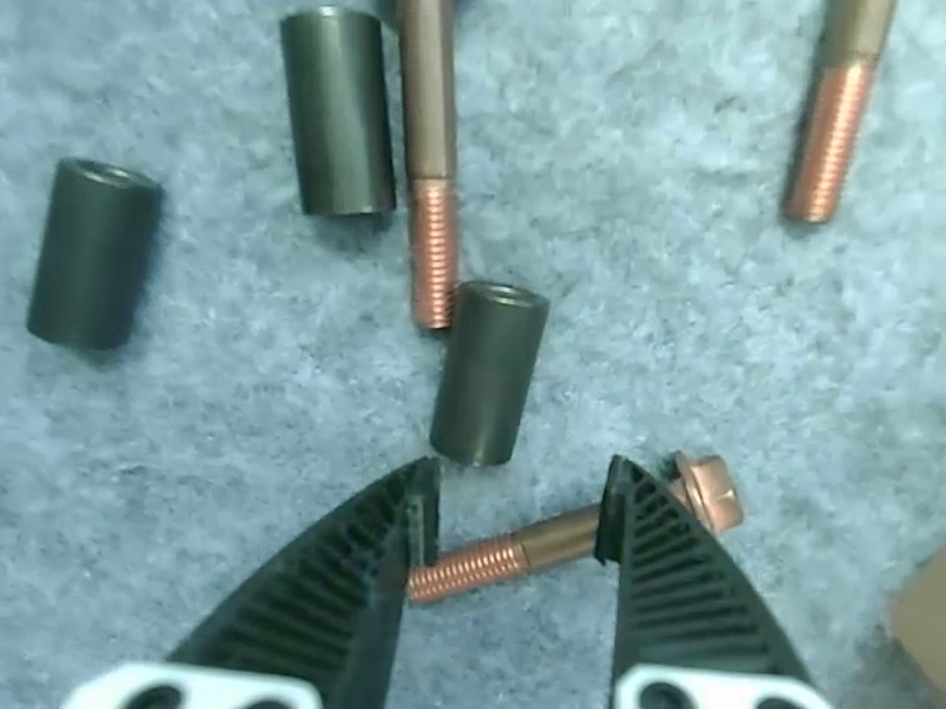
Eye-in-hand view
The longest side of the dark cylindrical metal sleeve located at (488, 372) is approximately 36 mm.
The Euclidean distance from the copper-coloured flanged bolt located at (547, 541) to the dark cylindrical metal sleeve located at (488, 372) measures 42 mm.
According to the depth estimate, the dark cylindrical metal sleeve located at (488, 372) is 126 mm from the camera.
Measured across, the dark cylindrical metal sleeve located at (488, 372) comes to 17 mm.
